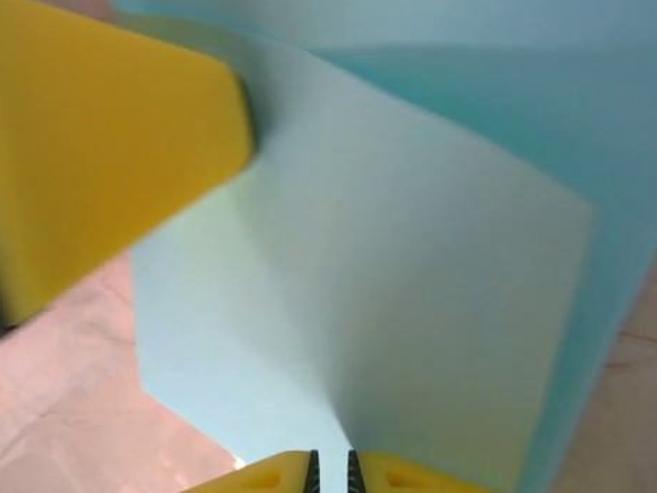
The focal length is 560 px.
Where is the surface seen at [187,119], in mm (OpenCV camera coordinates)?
(-18, -16, 73)

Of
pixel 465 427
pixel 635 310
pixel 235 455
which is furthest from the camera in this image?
pixel 235 455

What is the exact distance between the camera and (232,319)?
0.112 metres

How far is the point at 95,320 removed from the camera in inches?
5.79

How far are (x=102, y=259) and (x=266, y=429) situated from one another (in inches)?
2.66

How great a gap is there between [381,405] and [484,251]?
0.118 feet

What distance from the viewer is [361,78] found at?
0.254 ft

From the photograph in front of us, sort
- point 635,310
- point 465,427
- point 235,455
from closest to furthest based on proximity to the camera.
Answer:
point 635,310
point 465,427
point 235,455

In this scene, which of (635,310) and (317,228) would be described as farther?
(317,228)

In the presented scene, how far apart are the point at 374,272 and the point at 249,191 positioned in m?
0.027

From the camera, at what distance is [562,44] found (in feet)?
0.202

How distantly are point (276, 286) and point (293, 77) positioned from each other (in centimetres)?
3.7

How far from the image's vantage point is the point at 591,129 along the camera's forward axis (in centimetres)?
6.3

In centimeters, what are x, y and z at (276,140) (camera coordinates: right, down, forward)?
(-0.8, -1.7, 9.0)

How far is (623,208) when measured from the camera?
6.3cm

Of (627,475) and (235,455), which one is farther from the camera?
(235,455)

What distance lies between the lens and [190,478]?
14.7 centimetres

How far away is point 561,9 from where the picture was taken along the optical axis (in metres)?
0.061

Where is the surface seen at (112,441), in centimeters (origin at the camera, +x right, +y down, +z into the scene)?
(-6.6, 6.0, 16.8)

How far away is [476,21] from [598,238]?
0.096ft

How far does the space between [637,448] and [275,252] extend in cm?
6.2

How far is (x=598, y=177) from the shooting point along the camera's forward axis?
0.209ft

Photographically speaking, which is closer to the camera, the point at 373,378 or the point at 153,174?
the point at 153,174
